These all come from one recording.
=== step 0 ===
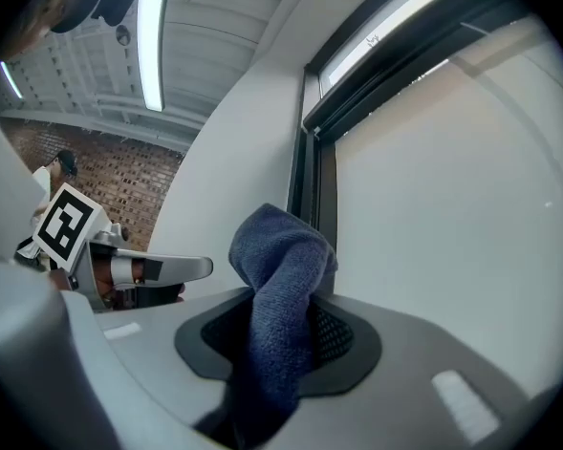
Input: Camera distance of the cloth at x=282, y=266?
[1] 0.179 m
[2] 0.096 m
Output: [2]
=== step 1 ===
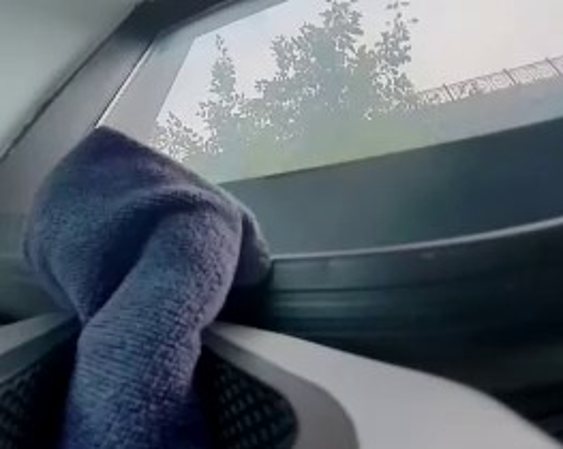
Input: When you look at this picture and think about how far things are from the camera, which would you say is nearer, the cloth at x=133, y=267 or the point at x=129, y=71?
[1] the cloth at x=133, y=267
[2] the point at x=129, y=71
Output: [1]
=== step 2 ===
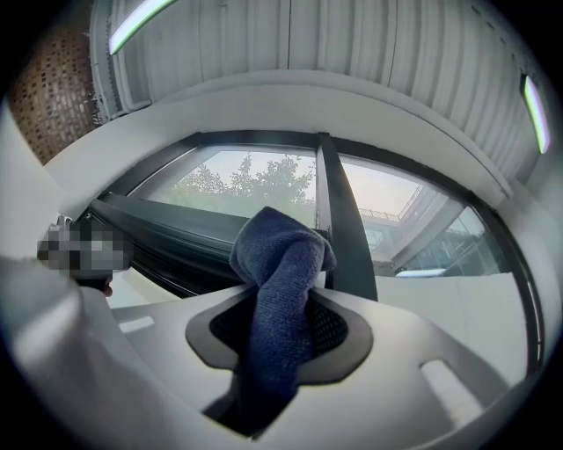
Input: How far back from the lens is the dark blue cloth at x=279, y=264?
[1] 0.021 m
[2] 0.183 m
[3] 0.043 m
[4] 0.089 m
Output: [4]
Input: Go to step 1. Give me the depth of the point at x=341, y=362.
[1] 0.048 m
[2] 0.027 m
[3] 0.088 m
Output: [3]
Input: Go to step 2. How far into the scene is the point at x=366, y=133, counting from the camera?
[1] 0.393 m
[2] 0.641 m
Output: [2]
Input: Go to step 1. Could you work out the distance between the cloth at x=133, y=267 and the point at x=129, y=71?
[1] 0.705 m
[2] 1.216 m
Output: [1]
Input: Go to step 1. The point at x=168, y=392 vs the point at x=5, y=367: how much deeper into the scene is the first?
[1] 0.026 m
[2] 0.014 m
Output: [1]
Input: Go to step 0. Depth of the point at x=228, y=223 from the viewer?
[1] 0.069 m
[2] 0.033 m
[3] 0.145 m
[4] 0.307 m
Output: [4]
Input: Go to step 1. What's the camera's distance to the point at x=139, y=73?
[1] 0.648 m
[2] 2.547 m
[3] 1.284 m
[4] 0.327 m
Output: [1]
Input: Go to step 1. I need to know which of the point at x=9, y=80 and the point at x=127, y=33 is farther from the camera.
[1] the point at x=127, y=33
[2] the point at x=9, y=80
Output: [1]
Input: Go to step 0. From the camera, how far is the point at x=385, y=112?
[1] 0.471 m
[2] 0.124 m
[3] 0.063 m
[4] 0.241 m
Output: [4]
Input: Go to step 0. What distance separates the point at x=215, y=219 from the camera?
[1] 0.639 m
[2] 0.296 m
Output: [2]
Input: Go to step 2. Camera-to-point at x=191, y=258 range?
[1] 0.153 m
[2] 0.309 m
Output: [1]
